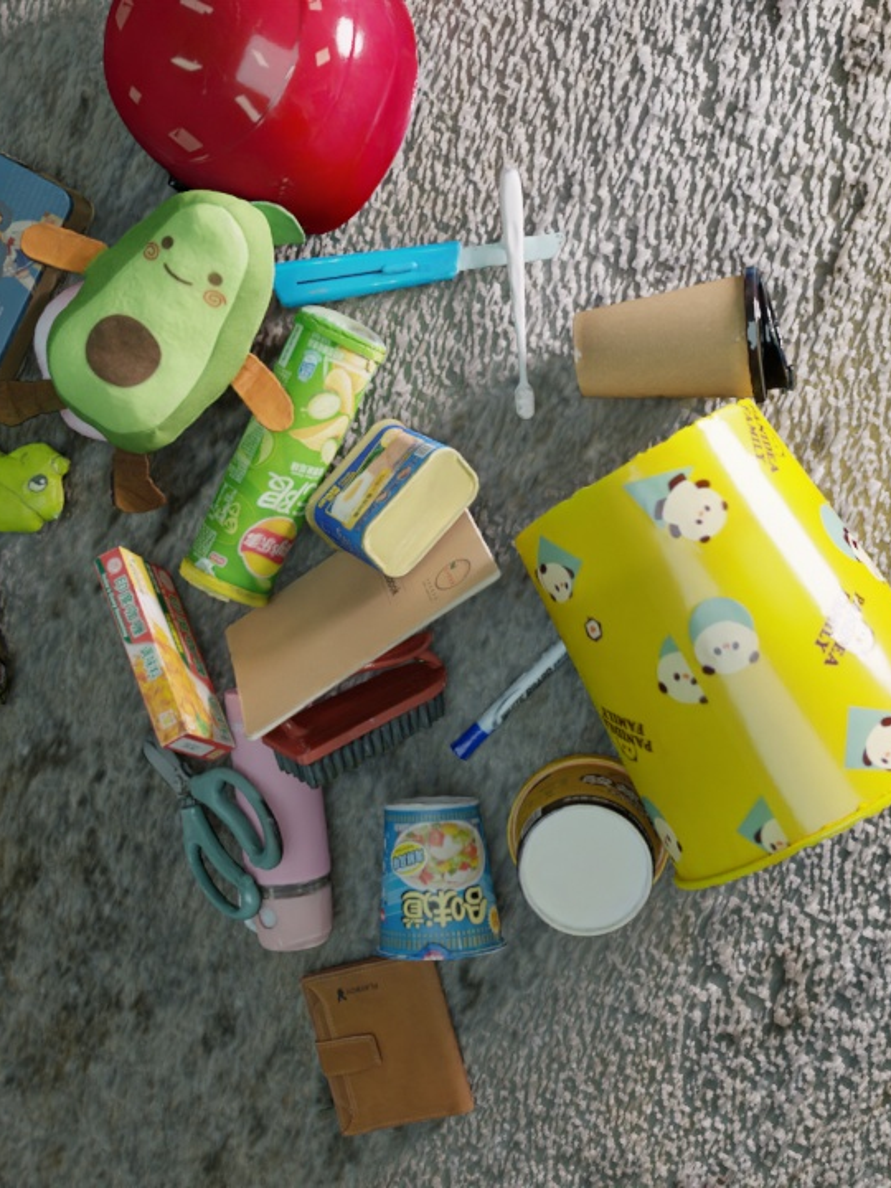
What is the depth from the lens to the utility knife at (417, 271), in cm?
110.5
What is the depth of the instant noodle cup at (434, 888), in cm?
111.4
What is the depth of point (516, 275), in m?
1.077
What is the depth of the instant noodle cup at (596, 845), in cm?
107.7
